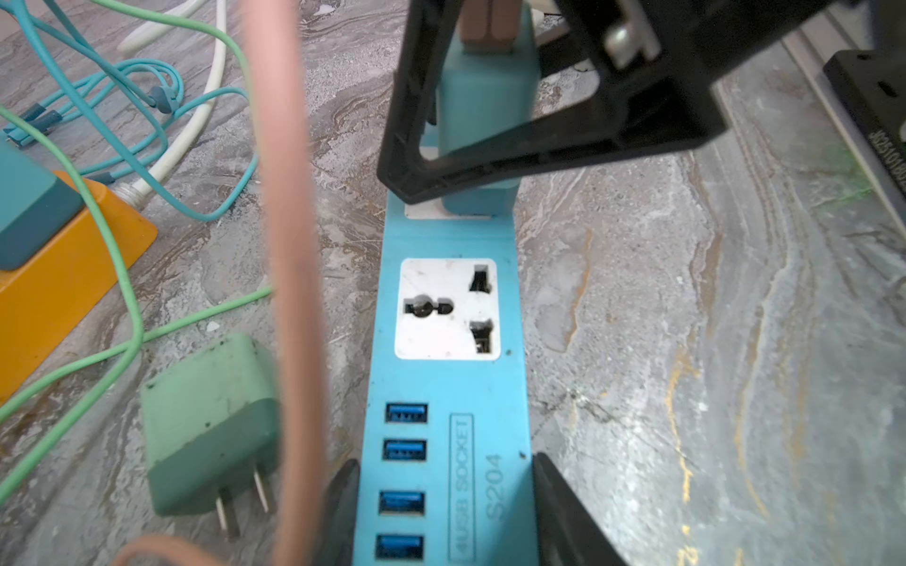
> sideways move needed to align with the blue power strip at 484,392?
right 11 millimeters
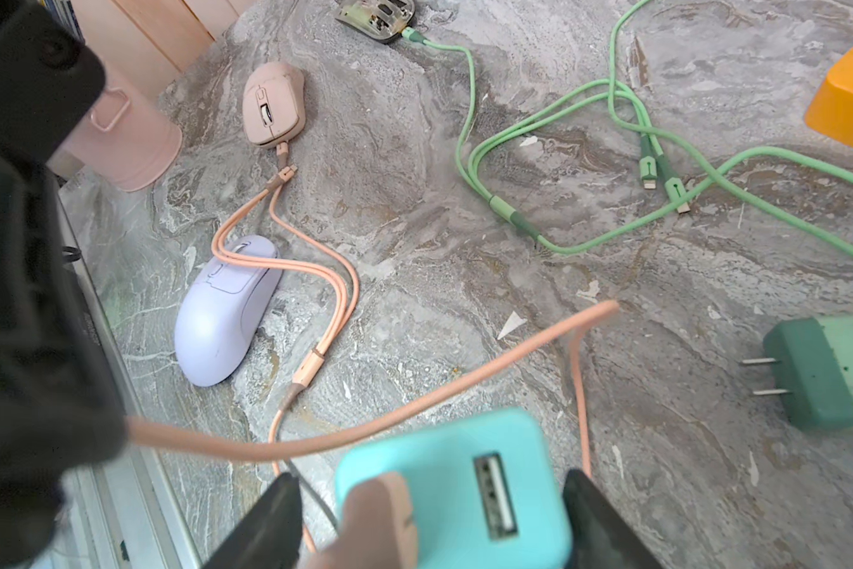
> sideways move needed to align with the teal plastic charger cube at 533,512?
right 18 millimeters
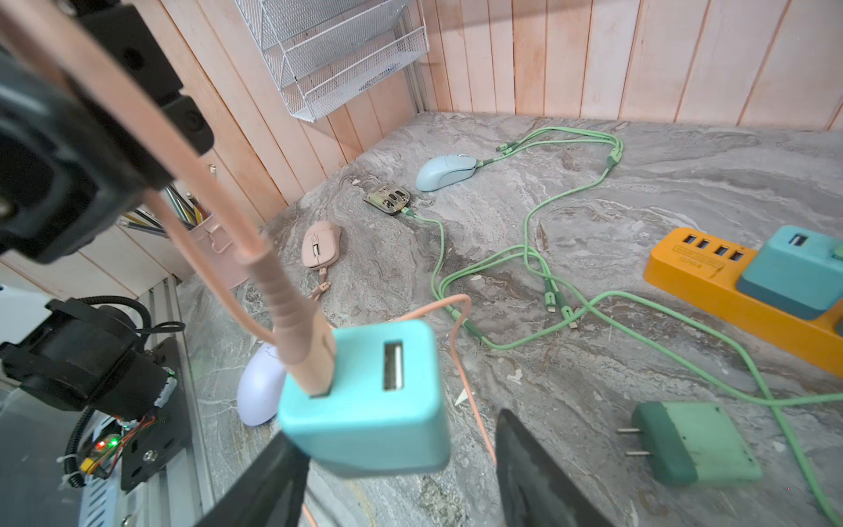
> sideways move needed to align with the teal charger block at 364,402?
left 10 millimeters
